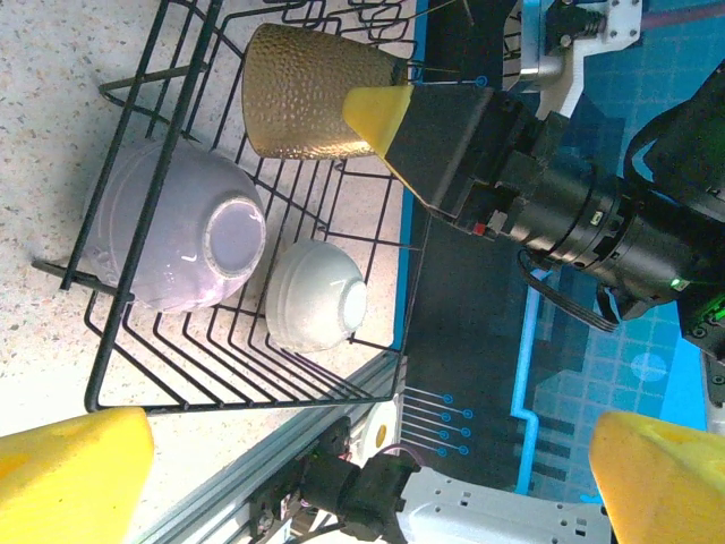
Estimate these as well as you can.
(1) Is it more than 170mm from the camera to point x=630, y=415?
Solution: Nope.
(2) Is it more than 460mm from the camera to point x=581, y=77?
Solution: Nope.
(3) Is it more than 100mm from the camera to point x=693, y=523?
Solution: Nope.
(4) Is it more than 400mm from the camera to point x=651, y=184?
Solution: Nope.
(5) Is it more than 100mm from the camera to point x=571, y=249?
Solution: Yep.
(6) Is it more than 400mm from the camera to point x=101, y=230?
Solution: Nope.
